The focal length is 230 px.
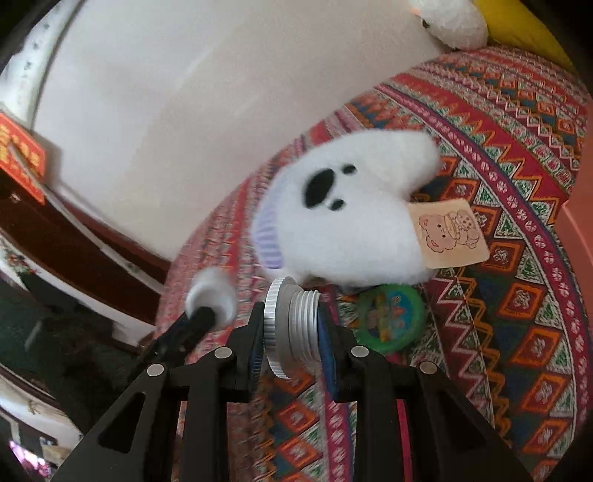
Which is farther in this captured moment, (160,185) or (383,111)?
(160,185)

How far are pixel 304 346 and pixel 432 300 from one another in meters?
0.122

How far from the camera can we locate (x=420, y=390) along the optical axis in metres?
0.055

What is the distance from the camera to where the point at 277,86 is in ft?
1.360

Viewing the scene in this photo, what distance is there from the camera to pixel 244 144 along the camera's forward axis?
528mm

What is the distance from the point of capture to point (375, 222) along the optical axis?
0.137 meters

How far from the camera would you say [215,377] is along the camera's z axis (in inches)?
2.46

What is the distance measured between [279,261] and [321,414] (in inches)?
5.87

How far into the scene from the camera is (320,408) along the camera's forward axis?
17.5 cm

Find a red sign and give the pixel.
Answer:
[22,155]

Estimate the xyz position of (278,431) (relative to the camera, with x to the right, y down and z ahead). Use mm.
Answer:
(-14, 192, 186)

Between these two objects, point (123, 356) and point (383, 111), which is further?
point (123, 356)

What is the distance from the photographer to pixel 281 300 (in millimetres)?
115

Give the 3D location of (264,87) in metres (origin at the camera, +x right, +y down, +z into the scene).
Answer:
(-0.062, -0.365, 0.415)

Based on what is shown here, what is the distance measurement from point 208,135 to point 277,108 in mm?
185

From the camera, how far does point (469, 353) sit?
11.7cm

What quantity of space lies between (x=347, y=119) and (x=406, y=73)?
191 mm

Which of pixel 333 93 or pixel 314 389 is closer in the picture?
pixel 314 389
